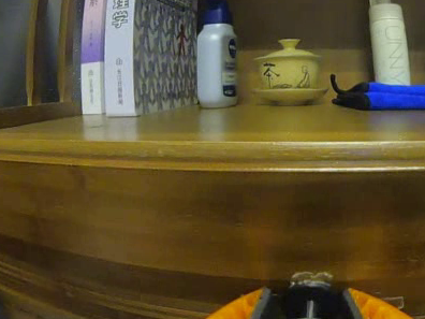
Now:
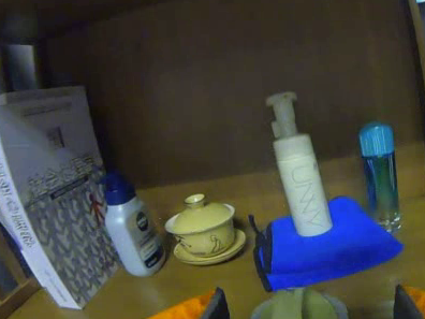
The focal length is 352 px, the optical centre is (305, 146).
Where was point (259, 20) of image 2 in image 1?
out of view
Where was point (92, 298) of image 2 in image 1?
[151, 114]
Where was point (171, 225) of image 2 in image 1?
[259, 57]
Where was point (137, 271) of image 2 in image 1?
[210, 98]
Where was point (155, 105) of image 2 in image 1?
out of view
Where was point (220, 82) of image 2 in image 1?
out of view
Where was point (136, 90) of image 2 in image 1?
out of view
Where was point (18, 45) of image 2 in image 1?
out of view
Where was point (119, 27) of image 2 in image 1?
out of view
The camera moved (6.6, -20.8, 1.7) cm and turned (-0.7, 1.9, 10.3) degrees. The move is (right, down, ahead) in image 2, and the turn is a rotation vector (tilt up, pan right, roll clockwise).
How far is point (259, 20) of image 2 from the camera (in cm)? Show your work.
Same point in image 1: out of view, so can't triangulate
Depth by eye: about 42.8 cm
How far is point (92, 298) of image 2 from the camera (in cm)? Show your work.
Same point in image 1: (151, 114)
Lens distortion: too large to triangulate
Depth by eye: about 30.3 cm
